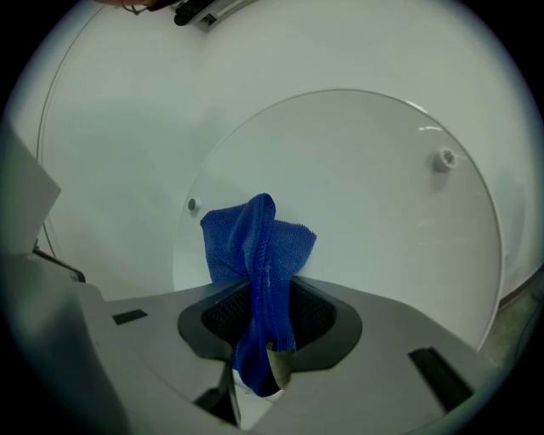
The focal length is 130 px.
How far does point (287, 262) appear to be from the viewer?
10.2 centimetres

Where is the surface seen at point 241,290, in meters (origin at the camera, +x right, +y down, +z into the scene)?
(-0.022, 0.053, 0.081)

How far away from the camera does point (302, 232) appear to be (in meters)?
0.113

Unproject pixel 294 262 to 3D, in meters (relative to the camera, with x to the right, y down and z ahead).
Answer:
(0.018, 0.039, 0.103)

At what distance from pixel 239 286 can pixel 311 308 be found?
5.3 centimetres

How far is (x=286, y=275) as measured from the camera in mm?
98

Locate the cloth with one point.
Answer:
[255, 247]

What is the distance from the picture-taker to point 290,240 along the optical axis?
10.9cm

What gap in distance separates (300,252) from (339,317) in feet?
0.202

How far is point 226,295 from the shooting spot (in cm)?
6.7

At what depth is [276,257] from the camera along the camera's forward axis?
4.03 inches

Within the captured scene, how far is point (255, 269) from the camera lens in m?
0.097

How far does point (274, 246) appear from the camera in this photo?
4.16 inches
